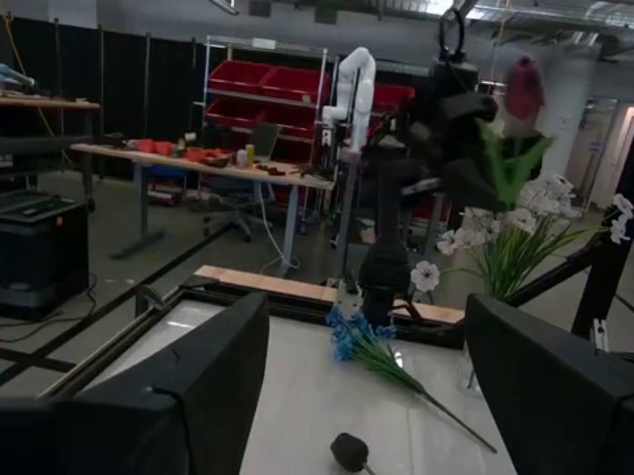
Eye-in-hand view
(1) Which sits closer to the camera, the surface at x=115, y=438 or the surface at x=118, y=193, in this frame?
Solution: The surface at x=115, y=438
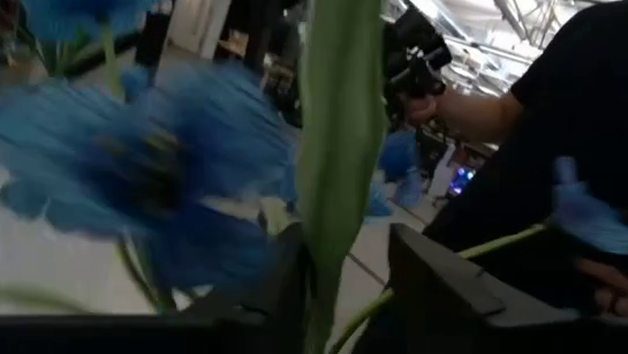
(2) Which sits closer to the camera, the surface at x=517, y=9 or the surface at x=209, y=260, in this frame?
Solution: The surface at x=209, y=260
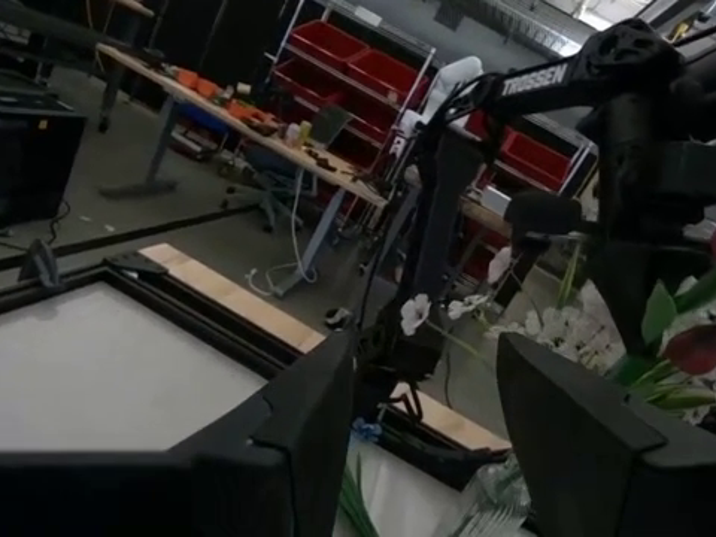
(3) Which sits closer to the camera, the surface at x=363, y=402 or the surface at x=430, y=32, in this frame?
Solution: The surface at x=363, y=402
